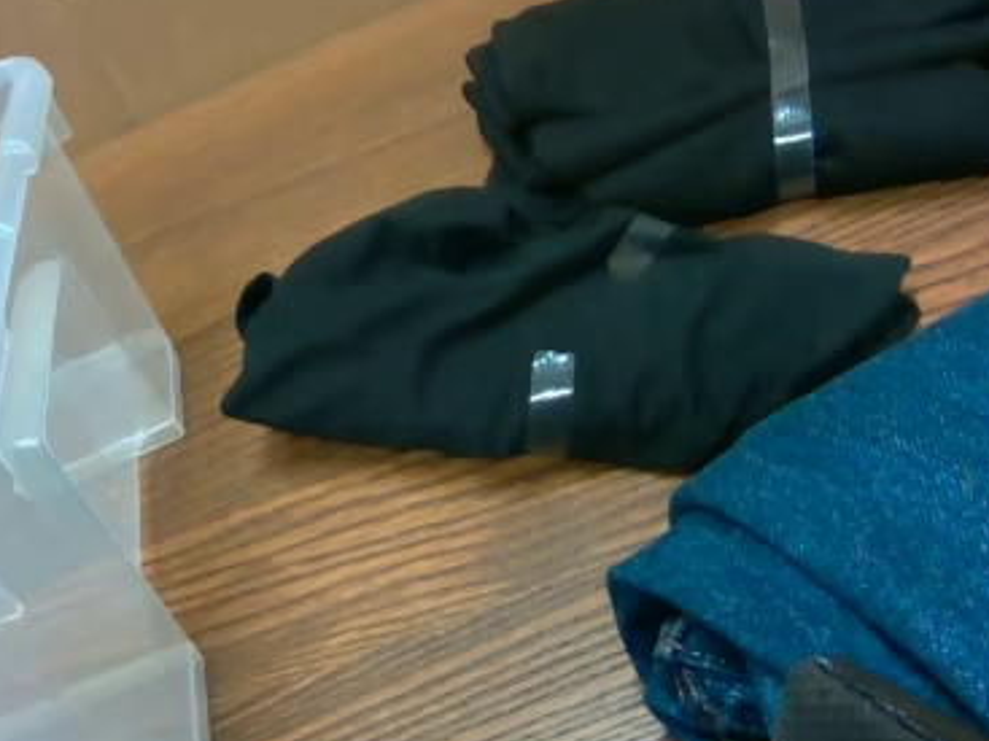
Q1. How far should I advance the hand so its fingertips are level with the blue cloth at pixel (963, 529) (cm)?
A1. approximately 6.4 cm

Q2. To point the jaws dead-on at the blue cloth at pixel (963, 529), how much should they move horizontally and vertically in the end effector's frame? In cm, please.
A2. right: 10.9 cm, down: 2.1 cm

